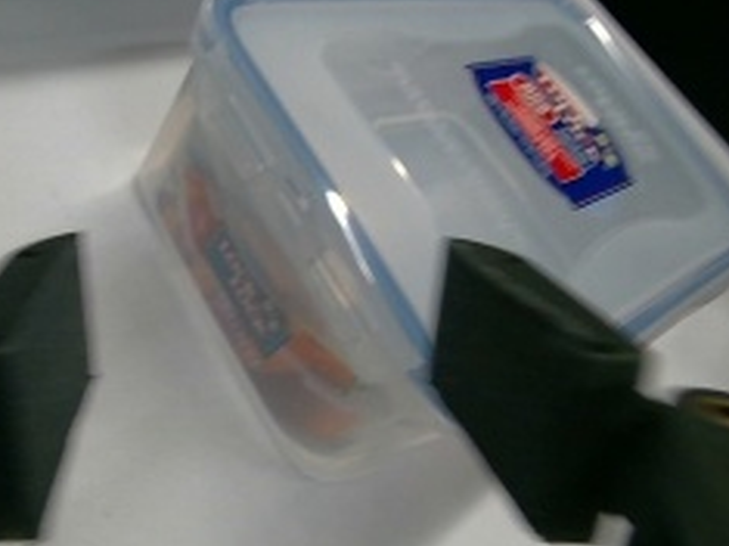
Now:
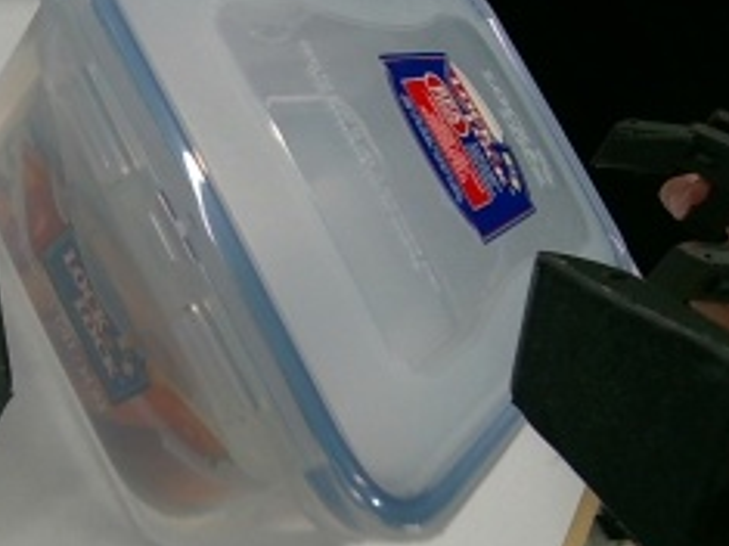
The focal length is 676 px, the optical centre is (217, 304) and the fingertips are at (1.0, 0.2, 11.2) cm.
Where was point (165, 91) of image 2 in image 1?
[285, 109]
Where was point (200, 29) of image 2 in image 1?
[310, 63]
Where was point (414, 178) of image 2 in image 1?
[503, 161]
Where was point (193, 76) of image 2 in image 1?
[307, 97]
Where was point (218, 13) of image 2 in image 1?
[324, 50]
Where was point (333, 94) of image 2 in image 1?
[423, 99]
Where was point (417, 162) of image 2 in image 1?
[504, 148]
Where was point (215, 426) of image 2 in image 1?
[343, 355]
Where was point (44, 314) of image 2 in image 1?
[208, 295]
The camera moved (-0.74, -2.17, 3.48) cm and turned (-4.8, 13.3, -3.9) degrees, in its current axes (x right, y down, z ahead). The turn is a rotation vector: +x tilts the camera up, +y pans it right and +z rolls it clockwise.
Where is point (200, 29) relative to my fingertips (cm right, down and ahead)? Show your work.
Same point in image 1: (310, 63)
Lens distortion: small
Without the rotation = (310, 63) rotated by (4.8, -13.3, 3.9) degrees = (171, 1)
Disparity in x = 171 - 200 = -29 px
Pixels from centre = 171 - 217 = -46 px
Depth = (focal length * move right - pixels from centre * move ahead) / disparity = (676 * (-0.74) - (-46) * 3.48) / (-29) = (-500.24 - (-160.08)) / (-29) = -340.16 / (-29) = 11.7 cm
Right of the camera = (x - centre x) * depth / focal length = (200 - 217) * 11.7 / 676 = -0.3 cm
Down from the camera = (y - centre y) * depth / focal length = (29 - 304) * 11.7 / 676 = -4.8 cm
Offset = (right, down, depth) - fingertips = (-0.3, -4.8, 11.7) - (1.0, 0.2, 11.2) = (-1.3, -5.0, 0.5) cm
Is that point where the fingertips would close? no
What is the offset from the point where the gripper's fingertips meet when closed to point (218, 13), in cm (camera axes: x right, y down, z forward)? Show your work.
Same point in image 1: (324, 50)
Lens distortion: small
Without the rotation = (324, 50) rotated by (4.8, -13.3, 3.9) degrees = (186, -11)
Disparity in x = 186 - 218 = -32 px
Pixels from centre = 186 - 217 = -31 px
Depth = (focal length * move right - pixels from centre * move ahead) / disparity = (676 * (-0.74) - (-31) * 3.48) / (-32) = (-500.24 - (-107.88)) / (-32) = -392.36 / (-32) = 12.3 cm
Right of the camera = (x - centre x) * depth / focal length = (218 - 217) * 12.3 / 676 = 0.0 cm
Down from the camera = (y - centre y) * depth / focal length = (13 - 304) * 12.3 / 676 = -5.3 cm
Offset = (right, down, depth) - fingertips = (0.0, -5.3, 12.3) - (1.0, 0.2, 11.2) = (-1.0, -5.5, 1.1) cm
Is that point where the fingertips would close? no
